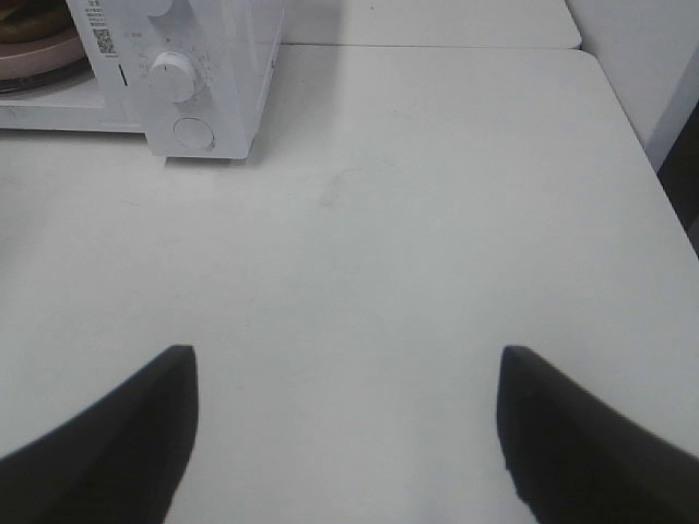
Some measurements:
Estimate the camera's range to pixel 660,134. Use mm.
Roughly 578 mm
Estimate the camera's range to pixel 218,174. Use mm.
Roughly 532 mm
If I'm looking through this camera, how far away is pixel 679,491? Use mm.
Roughly 68 mm
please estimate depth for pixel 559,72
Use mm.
Roughly 653 mm
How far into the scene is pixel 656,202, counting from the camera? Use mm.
Roughly 503 mm
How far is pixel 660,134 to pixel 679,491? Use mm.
Roughly 602 mm
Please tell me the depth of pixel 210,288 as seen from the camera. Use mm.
Roughly 435 mm
